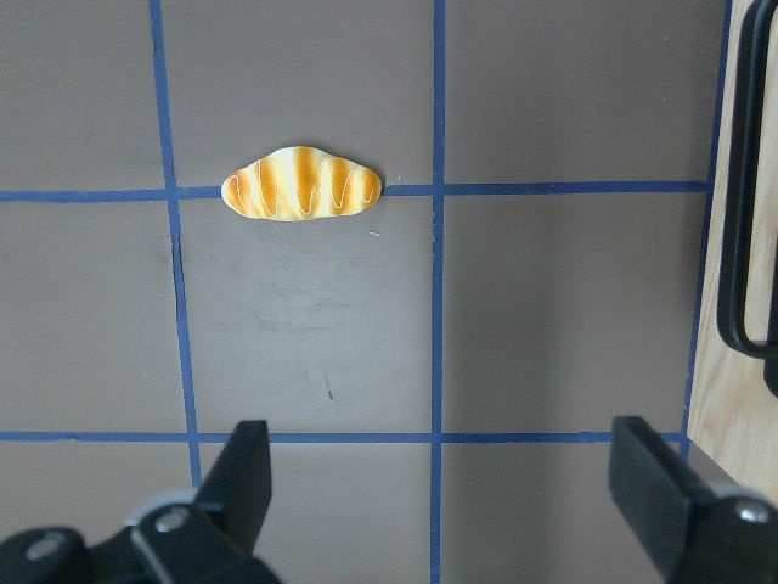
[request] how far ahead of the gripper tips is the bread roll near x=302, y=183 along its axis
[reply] 33.1 cm
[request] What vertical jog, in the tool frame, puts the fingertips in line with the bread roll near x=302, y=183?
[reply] up 6.1 cm
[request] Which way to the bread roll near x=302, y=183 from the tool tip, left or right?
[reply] left
